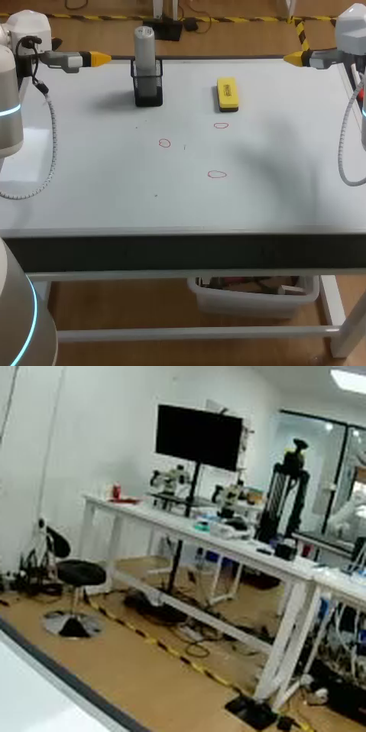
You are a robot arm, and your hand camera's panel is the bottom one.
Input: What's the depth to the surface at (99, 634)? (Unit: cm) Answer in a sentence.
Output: From where the picture was taken, the surface at (99, 634) is about 231 cm away.
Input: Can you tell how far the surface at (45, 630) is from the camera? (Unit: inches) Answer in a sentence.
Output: Along the camera's viewing axis, the surface at (45, 630) is 86 in out.
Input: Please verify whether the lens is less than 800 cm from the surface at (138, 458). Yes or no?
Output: Yes.
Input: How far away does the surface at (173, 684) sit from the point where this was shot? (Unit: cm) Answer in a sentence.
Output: The surface at (173, 684) sits 195 cm from the camera.
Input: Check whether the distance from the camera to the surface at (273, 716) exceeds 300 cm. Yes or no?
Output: No.
